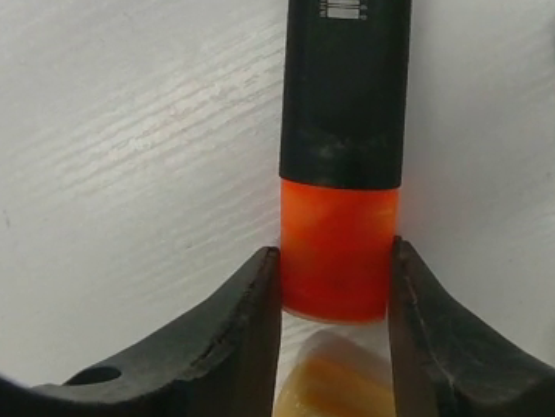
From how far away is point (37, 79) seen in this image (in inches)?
6.23

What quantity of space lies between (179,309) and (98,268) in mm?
24

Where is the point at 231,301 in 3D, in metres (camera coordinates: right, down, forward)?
(-0.008, 0.016, 0.108)

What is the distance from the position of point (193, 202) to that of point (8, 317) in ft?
0.22

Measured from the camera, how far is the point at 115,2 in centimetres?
14.8

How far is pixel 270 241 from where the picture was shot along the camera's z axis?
6.12 inches

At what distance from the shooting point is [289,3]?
0.421 feet

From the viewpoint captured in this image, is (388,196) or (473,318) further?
(388,196)

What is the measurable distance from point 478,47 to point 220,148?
65 millimetres

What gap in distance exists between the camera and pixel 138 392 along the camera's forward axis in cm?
6.6

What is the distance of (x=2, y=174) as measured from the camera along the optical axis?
0.17 meters

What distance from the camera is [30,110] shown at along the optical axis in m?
0.16

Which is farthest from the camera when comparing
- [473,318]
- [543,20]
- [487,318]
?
[487,318]

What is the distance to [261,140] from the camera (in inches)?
5.85

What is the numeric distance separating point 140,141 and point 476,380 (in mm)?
110

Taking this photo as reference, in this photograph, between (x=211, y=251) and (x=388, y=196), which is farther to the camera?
(x=211, y=251)

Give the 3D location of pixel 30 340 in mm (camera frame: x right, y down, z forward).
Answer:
(-68, 37, 182)

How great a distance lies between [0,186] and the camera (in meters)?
0.17

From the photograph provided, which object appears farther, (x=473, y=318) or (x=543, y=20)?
(x=543, y=20)

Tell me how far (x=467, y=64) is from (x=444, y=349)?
0.07 meters

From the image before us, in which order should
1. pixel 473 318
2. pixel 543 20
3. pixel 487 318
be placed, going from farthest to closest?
pixel 487 318 → pixel 543 20 → pixel 473 318

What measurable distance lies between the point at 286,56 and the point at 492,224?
62mm

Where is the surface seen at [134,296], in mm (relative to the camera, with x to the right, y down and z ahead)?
(-37, 23, 170)
